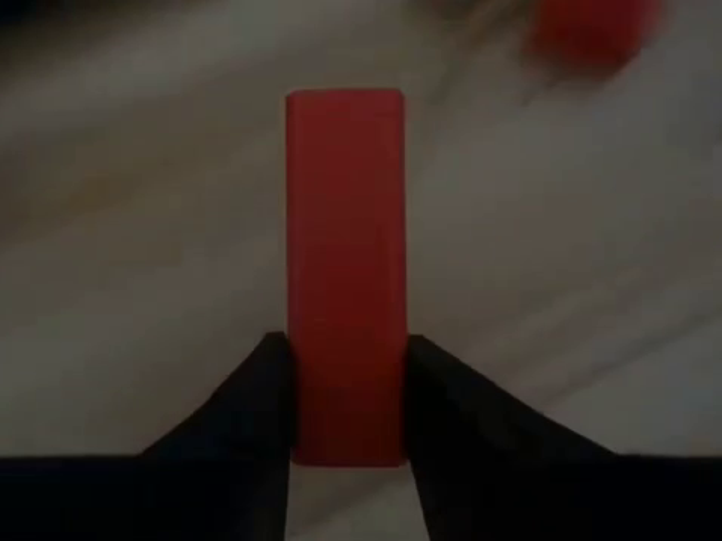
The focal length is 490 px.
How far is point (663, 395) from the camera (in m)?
0.14
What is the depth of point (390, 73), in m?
0.16
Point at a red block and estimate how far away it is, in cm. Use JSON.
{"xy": [592, 32], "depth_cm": 14.7}
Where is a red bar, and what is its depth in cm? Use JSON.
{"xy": [343, 135], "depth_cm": 9.7}
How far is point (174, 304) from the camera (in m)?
0.15
